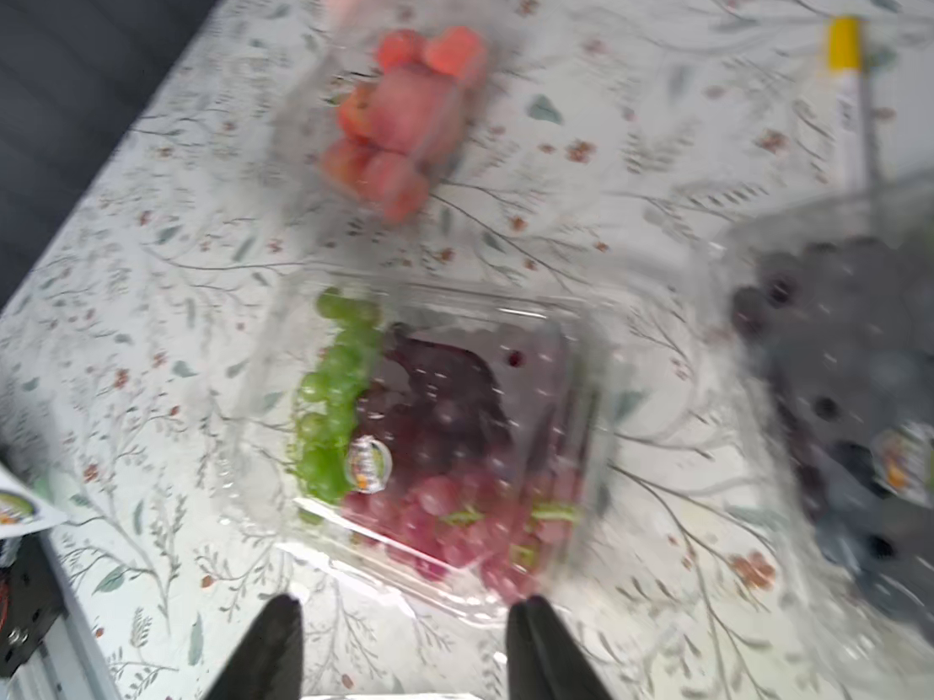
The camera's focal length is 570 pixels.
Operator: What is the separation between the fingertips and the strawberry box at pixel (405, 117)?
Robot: Around 33.9 centimeters.
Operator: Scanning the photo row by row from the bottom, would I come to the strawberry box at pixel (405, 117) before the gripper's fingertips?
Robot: No.
